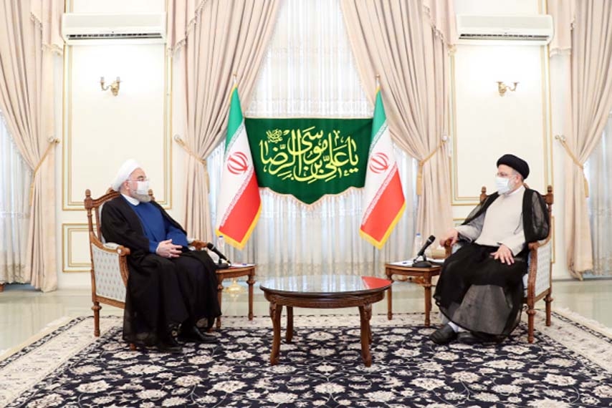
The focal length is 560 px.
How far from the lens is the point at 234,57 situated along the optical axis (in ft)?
19.0

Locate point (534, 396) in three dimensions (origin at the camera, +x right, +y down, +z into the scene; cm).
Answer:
(102, 86, 252)

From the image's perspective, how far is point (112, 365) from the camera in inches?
122

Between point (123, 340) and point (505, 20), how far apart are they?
4798 mm

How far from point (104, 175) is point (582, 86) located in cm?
510

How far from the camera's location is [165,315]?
11.3ft

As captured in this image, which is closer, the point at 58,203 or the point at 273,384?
the point at 273,384

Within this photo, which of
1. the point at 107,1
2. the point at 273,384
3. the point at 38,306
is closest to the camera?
the point at 273,384

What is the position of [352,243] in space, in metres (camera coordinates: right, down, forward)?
(0.49, 0.41, 5.84)

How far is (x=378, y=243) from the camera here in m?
5.61

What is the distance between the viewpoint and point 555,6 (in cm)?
598

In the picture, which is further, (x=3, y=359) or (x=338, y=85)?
(x=338, y=85)

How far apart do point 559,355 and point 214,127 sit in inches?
152

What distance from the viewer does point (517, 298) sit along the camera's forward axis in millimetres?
3506

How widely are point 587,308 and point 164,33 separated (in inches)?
183

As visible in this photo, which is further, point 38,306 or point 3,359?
point 38,306

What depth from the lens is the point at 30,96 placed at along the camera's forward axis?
18.7 feet

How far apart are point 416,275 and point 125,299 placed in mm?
1975

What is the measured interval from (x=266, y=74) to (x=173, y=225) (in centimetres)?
235

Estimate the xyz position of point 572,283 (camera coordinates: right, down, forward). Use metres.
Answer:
(2.77, 0.82, 5.88)

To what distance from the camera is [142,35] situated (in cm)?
574

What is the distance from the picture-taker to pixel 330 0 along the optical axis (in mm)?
5941

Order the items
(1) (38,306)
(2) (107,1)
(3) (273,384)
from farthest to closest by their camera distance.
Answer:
(2) (107,1) > (1) (38,306) > (3) (273,384)
